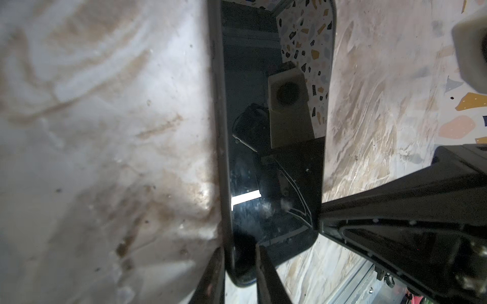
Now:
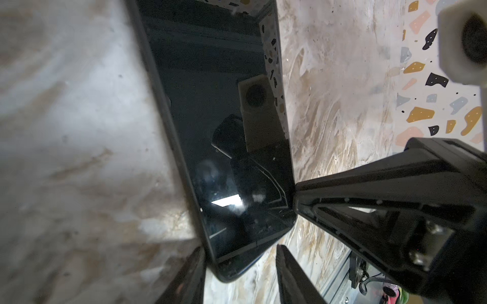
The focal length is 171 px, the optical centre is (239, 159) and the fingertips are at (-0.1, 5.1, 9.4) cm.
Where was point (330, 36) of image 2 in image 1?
[382, 7]
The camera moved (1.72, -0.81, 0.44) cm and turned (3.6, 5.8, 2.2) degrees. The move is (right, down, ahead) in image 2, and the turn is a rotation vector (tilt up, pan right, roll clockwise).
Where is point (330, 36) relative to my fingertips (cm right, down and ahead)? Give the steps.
Same point in image 1: (382, 7)
Lens distortion: small
Without the rotation = (382, 7) rotated by (-3.6, -5.8, -2.2) degrees = (344, 30)
Disparity in x = 344 - 330 = 14 px
Pixels from centre = 344 - 239 = 105 px
Depth = (focal length * move right - pixels from centre * move ahead) / disparity = (171 * 1.72 - 105 * 0.44) / 14 = (294.12 - 46.2) / 14 = 247.92 / 14 = 17.7 cm
Right of the camera ~ 9.4 cm
Down from the camera ~ -11.9 cm
Offset = (right, down, depth) - fingertips = (9.4, -11.9, 17.7) - (-0.1, 5.1, 9.4) = (9.5, -17.0, 8.3) cm
Between the fingers? no
